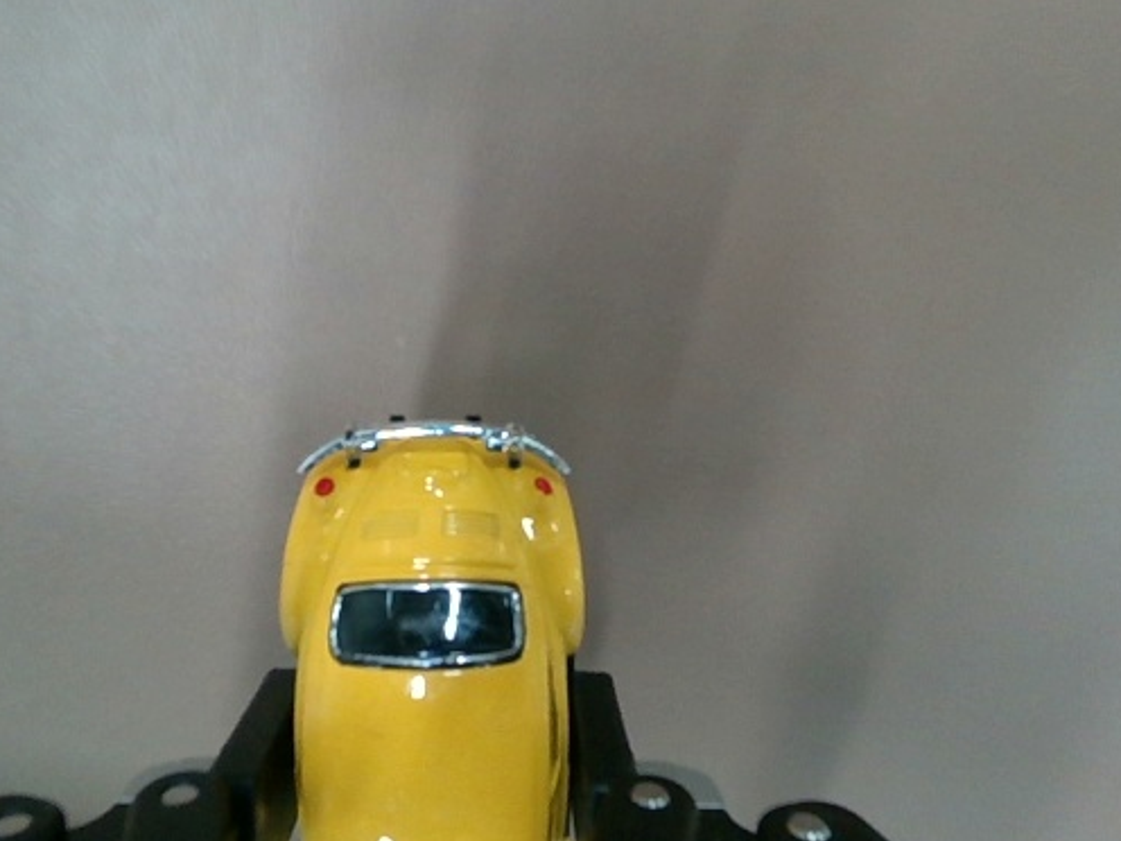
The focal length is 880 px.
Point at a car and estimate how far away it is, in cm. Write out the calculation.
Pixel: (428, 625)
Edge pixels: (297, 669), (568, 669)
Apparent size = 568 - 297 = 271 px
Actual size ≈ 4.0 cm
Depth = focal length · actual size / apparent size = 880 · 4.0 / 271 = 13.0 cm
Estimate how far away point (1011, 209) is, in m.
0.232
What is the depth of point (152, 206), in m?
0.205
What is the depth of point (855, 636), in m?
0.258
